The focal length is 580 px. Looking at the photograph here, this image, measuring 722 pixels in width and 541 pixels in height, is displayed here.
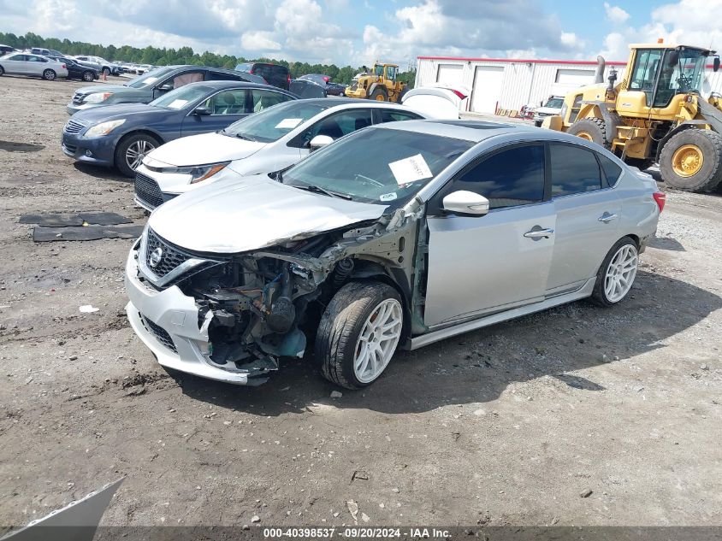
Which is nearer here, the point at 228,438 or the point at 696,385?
the point at 228,438

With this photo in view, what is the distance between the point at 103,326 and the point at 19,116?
1506cm

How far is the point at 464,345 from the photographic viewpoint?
4.74 m

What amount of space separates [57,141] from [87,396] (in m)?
11.0

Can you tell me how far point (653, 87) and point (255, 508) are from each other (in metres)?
14.3

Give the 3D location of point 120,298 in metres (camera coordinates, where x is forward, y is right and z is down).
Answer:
(5.05, -2.08, 0.24)

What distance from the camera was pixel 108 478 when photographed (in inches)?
116

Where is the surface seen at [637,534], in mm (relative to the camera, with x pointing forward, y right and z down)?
(2896, 1371, 1310)

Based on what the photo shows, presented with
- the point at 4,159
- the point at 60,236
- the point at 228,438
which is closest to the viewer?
the point at 228,438

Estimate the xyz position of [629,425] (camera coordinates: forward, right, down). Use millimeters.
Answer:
(3856, 1770, 1022)

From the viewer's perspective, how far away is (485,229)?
4.27 m

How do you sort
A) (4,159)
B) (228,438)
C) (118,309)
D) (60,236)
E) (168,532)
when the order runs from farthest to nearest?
(4,159) → (60,236) → (118,309) → (228,438) → (168,532)

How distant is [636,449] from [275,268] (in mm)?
2497

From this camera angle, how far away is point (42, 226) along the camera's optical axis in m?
6.76

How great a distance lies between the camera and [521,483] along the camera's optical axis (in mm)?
3189

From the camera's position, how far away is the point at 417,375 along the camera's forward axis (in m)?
4.20

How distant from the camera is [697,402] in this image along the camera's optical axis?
425cm

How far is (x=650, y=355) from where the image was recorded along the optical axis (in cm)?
494

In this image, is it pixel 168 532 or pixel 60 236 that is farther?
pixel 60 236

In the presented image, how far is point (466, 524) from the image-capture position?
9.41 ft

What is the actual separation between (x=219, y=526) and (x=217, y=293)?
132 centimetres

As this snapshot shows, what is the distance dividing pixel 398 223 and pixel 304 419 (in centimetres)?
138

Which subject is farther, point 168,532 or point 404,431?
point 404,431
